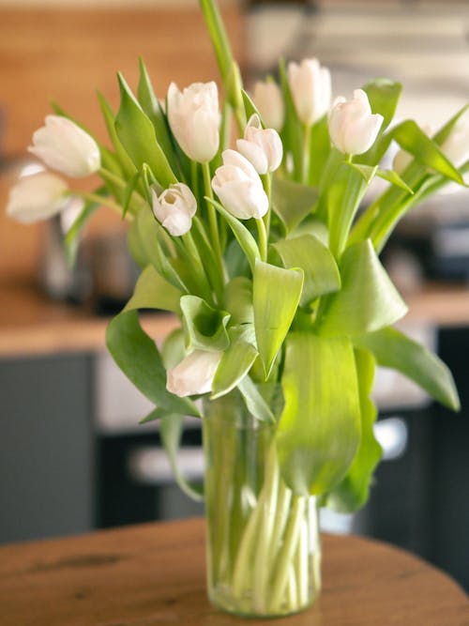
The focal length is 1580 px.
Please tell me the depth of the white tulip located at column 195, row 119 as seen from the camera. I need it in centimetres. I'd say 122.2 centimetres.
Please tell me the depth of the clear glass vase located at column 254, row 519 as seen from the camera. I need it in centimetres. I'd say 134.0 centimetres.
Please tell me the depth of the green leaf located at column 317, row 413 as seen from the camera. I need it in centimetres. I'd say 129.2 centimetres.
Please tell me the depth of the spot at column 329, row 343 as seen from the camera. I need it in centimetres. I'd say 130.9 centimetres.
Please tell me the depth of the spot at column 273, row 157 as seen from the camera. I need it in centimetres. I'd say 122.0 centimetres.
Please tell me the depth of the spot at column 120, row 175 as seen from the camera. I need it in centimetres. I'd say 138.9 centimetres.
